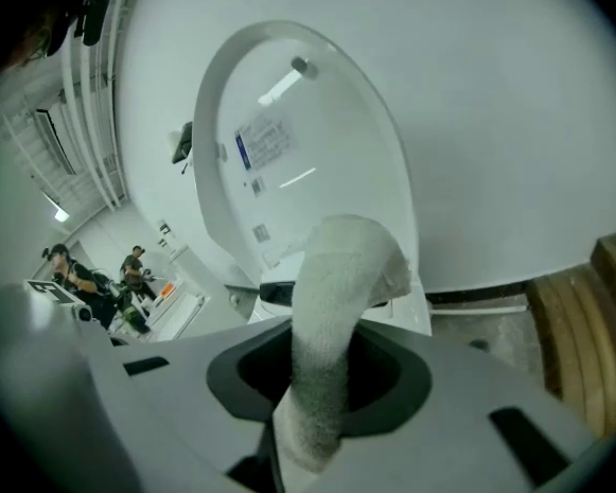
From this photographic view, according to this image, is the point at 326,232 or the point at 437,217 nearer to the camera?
the point at 326,232

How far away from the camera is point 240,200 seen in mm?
369

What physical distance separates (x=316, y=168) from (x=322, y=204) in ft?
0.20

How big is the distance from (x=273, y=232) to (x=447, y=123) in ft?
1.53

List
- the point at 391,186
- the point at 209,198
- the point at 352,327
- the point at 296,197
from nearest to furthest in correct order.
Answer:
the point at 352,327 < the point at 391,186 < the point at 296,197 < the point at 209,198

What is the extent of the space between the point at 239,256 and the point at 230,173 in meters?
0.21

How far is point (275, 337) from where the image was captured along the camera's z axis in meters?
0.07

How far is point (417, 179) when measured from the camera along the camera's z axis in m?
0.33

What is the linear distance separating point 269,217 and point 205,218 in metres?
0.17

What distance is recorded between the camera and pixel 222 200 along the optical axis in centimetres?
37.8

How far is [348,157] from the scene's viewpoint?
20.6 cm

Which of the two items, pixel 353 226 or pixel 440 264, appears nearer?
pixel 353 226

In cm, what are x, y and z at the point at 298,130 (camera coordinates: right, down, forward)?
(-1.8, -18.9, 22.6)

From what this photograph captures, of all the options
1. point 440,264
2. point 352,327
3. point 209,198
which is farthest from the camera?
point 440,264

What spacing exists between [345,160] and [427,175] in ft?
0.86

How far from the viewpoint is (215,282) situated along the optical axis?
0.94m

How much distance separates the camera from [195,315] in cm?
79.3

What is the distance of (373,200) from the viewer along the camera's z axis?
0.709ft

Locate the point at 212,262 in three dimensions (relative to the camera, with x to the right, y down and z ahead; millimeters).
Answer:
(-947, 163, 1476)

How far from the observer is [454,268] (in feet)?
1.39

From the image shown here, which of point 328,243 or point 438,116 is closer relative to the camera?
point 328,243

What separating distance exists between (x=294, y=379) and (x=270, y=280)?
30.1 centimetres

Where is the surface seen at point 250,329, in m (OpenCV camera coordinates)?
(-0.031, 0.044, 0.079)
